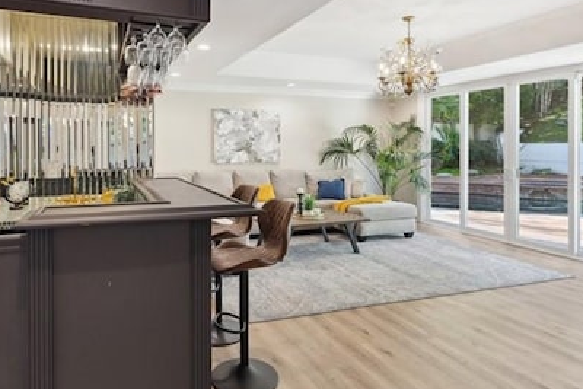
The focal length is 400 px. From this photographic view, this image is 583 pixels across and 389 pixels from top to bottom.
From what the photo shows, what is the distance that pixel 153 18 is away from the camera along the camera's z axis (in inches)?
67.7

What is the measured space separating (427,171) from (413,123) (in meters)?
0.87

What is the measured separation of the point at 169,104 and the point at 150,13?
15.9 feet

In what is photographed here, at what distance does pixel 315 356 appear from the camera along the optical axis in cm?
273

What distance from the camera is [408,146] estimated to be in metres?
7.43

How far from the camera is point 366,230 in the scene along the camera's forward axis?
5818mm

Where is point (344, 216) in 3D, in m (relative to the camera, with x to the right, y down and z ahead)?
(0.65, 0.26, 5.43)

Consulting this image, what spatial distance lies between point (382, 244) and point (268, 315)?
2826 millimetres

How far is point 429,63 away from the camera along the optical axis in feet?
15.1

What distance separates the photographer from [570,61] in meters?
4.96

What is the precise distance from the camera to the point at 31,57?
9.41 feet

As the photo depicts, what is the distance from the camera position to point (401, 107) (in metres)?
7.62

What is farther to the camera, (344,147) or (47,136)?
(344,147)

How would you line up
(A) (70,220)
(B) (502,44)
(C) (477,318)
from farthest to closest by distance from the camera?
(B) (502,44) > (C) (477,318) > (A) (70,220)

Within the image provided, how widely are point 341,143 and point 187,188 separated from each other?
5.19 m

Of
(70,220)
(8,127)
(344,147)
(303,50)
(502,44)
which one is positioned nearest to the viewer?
(70,220)

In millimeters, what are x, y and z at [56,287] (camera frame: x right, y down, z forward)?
(-912, 358, 1494)

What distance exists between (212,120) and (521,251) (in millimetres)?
4746

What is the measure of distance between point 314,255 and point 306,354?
7.63 ft

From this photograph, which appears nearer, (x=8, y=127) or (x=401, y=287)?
(x=8, y=127)

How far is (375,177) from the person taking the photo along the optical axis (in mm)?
7899

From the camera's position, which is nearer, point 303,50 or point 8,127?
point 8,127

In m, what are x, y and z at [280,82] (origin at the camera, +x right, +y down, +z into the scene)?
(-0.20, -1.79, 6.27)
